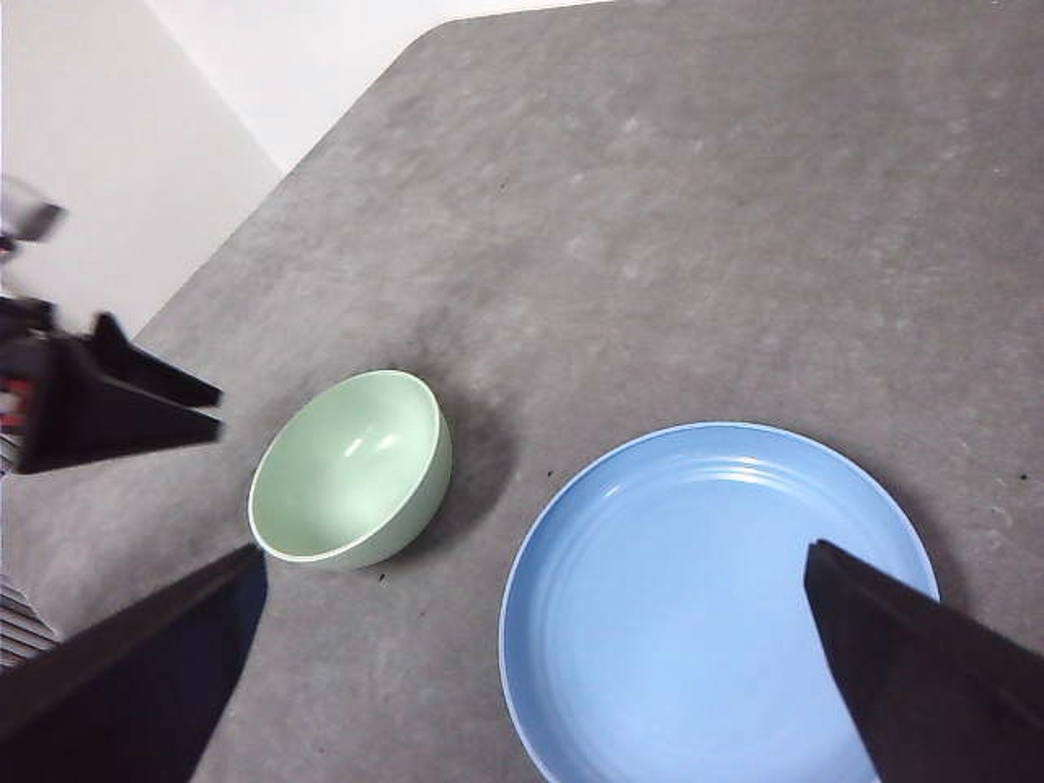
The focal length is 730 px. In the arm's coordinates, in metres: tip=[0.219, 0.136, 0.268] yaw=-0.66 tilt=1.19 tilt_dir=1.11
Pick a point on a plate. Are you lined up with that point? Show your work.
Plate: pixel (718, 606)
Going straight down, the gripper lands: below the picture
Error right in the picture ~ -0.014 m
Error up in the picture ~ 0.108 m
Picture right, in the arm's axes = (cos(yaw), sin(yaw)) = (cos(-0.66), sin(-0.66)) = (0.790, -0.613)
Picture up, in the arm's axes = (-sin(yaw), cos(yaw)) = (0.613, 0.790)
Move = error right * picture right + error up * picture up = -0.014 * (0.790, -0.613) + 0.108 * (0.613, 0.790) = (0.055, 0.094) m
New position = tip + move = (0.219, 0.136) + (0.055, 0.094) = (0.274, 0.230) m
Distance to move = sqrt(0.055**2 + 0.094**2) = 0.109 m
Lined up (within 0.02 m)? 0.109 >= 0.02, so no
